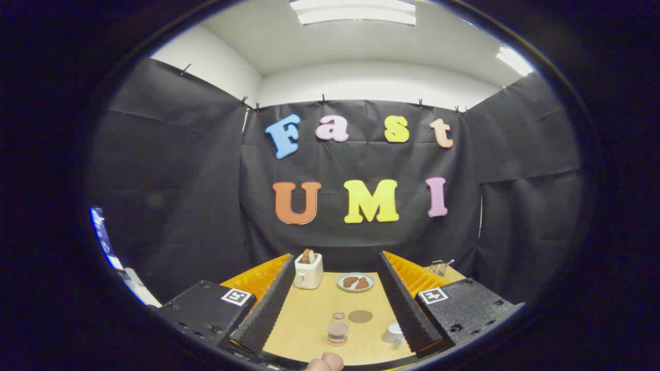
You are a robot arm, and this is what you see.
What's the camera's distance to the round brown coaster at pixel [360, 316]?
Somewhere near 47.7 cm.
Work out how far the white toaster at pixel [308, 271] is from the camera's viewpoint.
About 69.8 cm from the camera.
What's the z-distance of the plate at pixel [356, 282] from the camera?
It's 74.6 cm away.
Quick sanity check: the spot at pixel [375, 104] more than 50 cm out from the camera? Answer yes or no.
yes
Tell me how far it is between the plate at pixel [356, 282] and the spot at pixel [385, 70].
Looks like 212.9 cm.
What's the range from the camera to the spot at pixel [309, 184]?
That's 106.6 cm.
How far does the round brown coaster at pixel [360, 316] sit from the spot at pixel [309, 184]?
roughly 88.7 cm
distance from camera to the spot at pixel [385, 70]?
The camera is 127.3 cm from the spot at pixel [385, 70].
